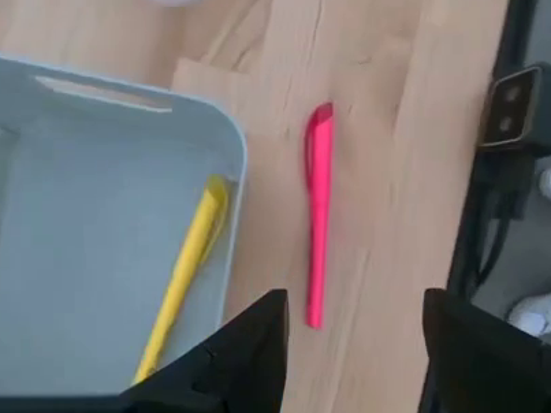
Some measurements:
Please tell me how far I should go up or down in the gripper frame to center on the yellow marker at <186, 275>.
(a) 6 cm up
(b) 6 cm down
(b) 6 cm down
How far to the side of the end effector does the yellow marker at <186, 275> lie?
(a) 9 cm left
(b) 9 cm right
(a) 9 cm left
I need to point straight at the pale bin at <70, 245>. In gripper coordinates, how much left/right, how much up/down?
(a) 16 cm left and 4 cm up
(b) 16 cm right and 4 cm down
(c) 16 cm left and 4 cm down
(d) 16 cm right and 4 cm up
(c) 16 cm left and 4 cm down
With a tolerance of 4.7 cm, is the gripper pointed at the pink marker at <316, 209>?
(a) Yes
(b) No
(a) Yes
